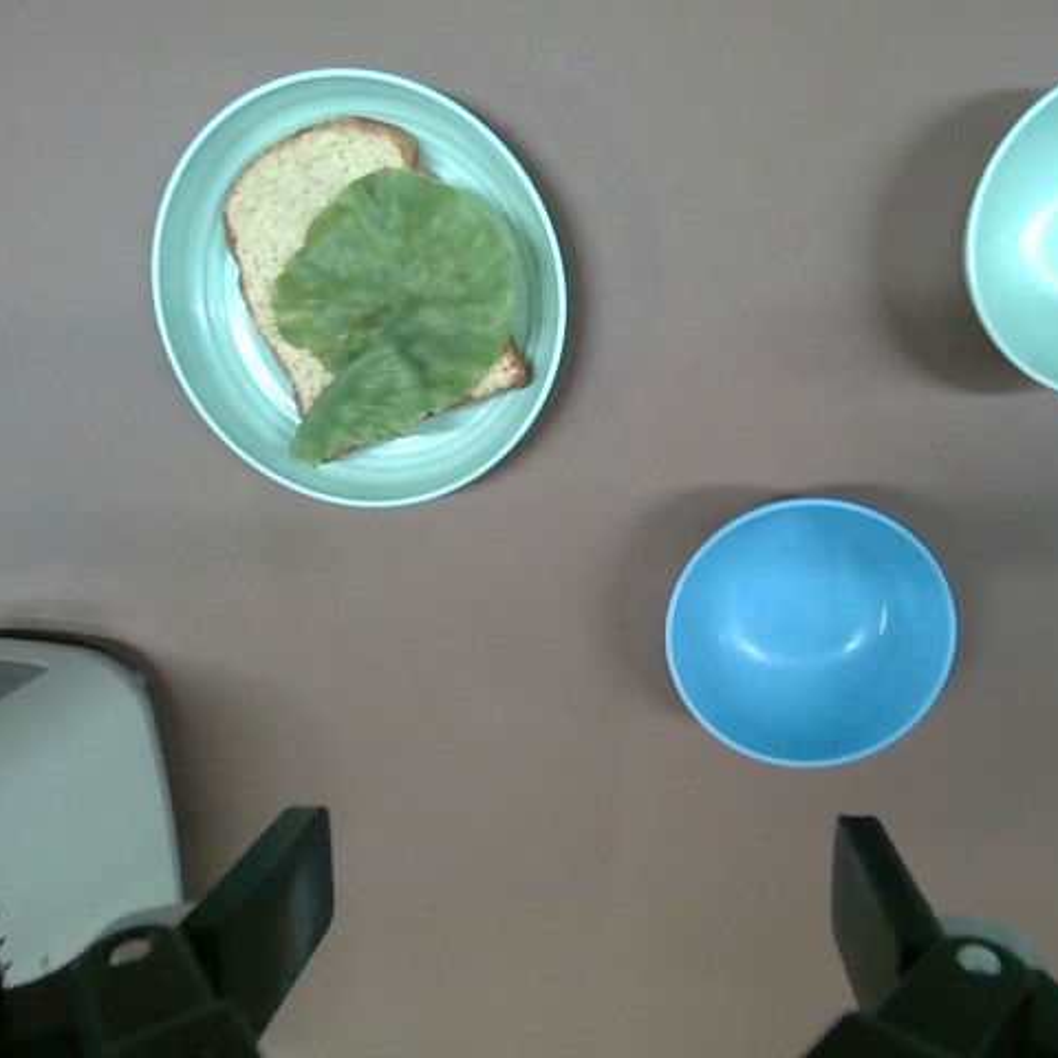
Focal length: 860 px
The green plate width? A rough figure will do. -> Approx. 20 centimeters
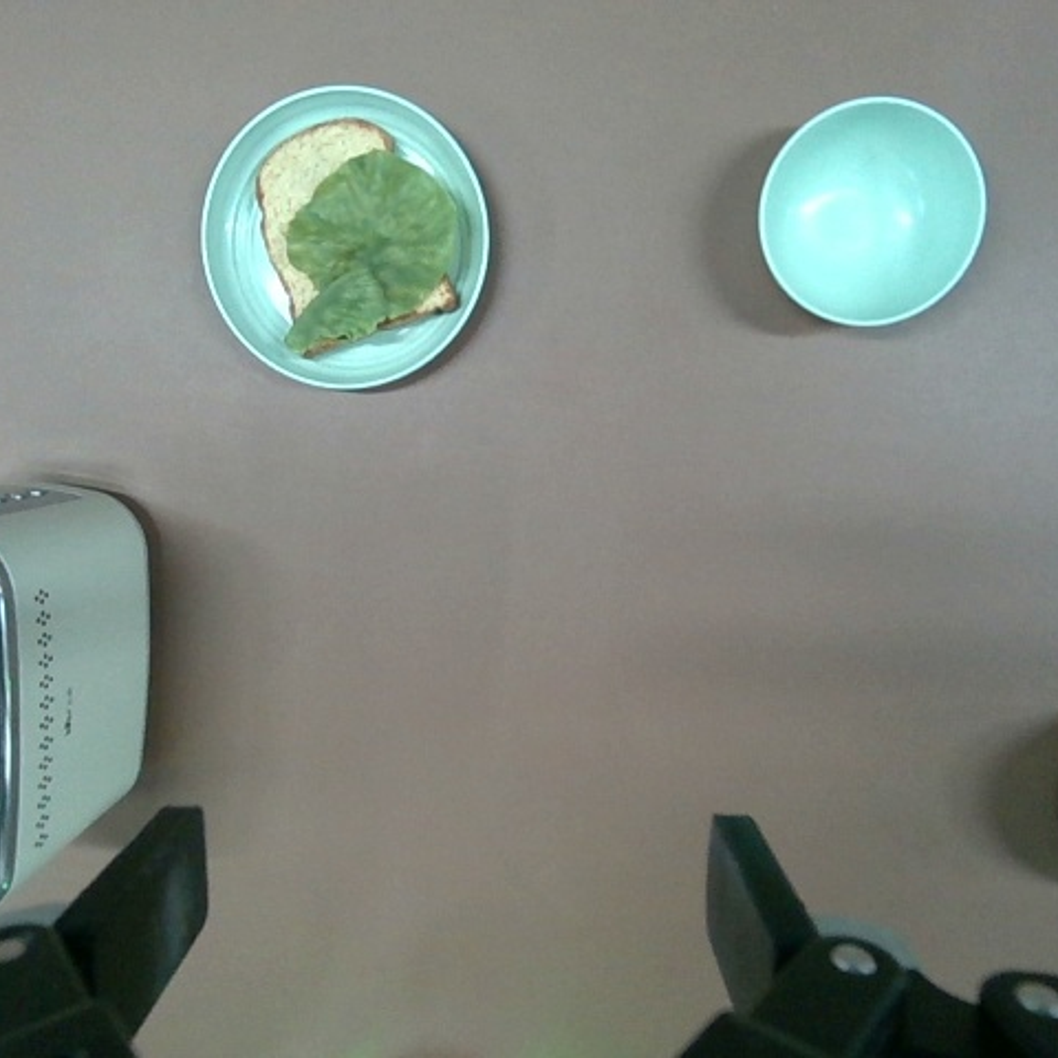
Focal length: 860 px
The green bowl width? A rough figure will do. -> Approx. 13 centimeters
